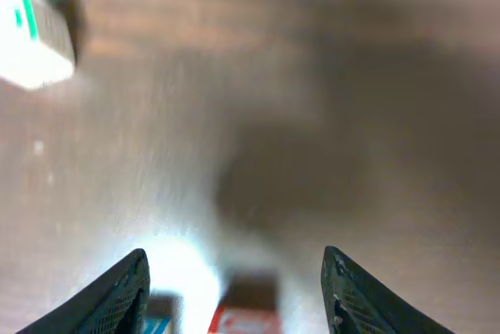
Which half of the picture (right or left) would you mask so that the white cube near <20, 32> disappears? left
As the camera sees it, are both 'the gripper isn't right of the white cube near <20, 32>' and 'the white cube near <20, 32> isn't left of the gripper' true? no
